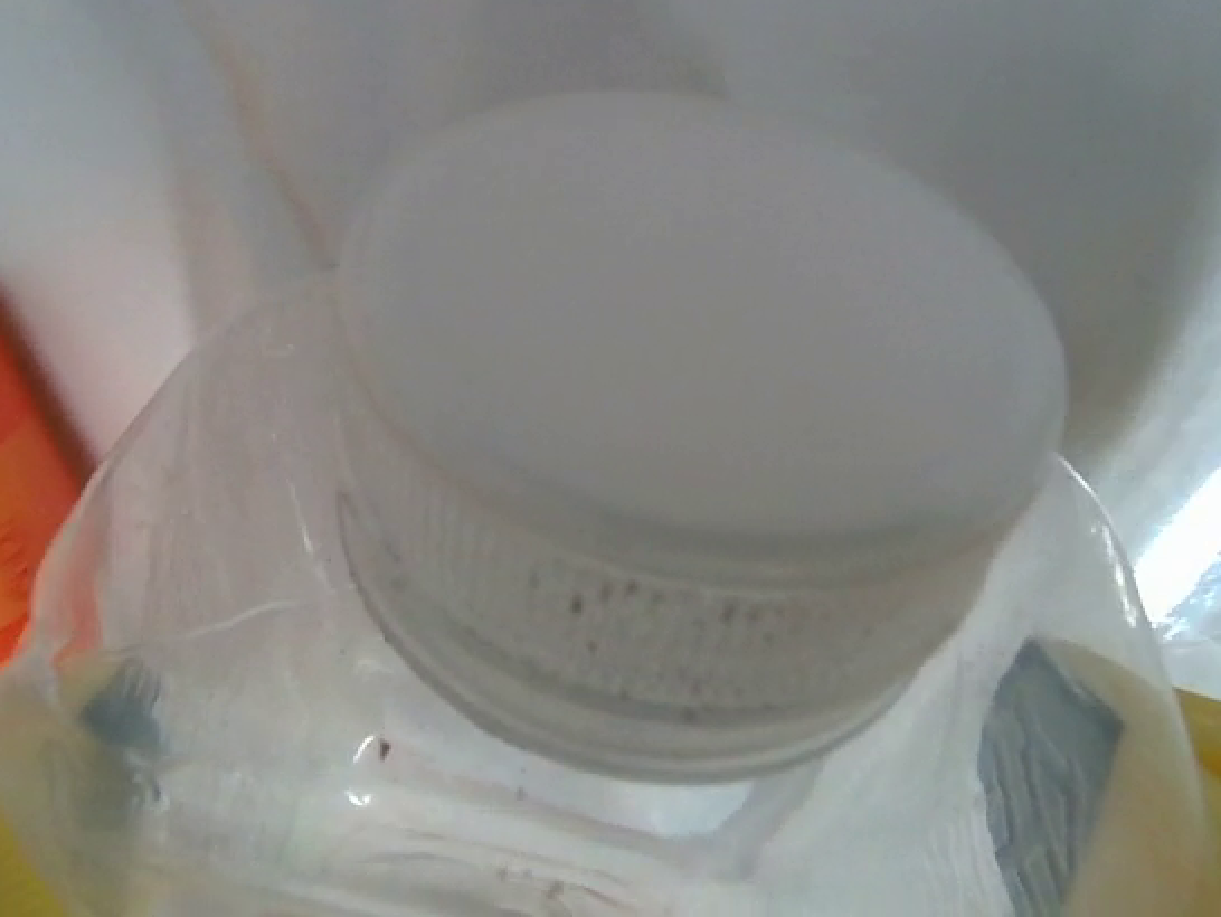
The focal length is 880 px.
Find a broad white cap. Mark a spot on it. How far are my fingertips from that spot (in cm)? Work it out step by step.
Where the fingertips would meet: at (571, 694), depth: about 9.4 cm
Broad white cap: at (705, 403), depth: about 10.3 cm
Ahead = object depth - fingertip depth = 10.3 - 9.4 = 0.9 cm
Right of the fingertips: about 1.6 cm
Down from the fingertips: about -3.1 cm
Distance = sqrt(ahead^2 + right^2 + down^2) = sqrt(0.9^2 + 1.6^2 + (-3.1)^2) = 3.6 cm
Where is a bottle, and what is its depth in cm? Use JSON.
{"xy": [625, 549], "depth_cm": 10.1}
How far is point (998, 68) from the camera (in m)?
0.08
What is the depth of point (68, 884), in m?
0.05
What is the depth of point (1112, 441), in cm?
9.7
